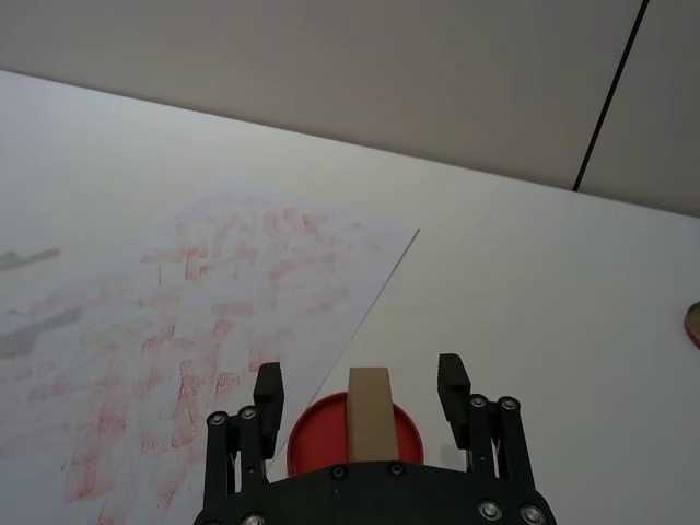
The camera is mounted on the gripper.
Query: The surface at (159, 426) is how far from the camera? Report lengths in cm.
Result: 22.2
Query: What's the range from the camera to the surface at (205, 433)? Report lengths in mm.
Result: 220
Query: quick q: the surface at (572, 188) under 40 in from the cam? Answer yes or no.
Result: Yes
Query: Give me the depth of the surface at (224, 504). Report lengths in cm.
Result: 10.1
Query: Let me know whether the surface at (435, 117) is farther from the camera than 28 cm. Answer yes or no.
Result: Yes
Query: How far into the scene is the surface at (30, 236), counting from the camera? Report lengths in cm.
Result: 34.7
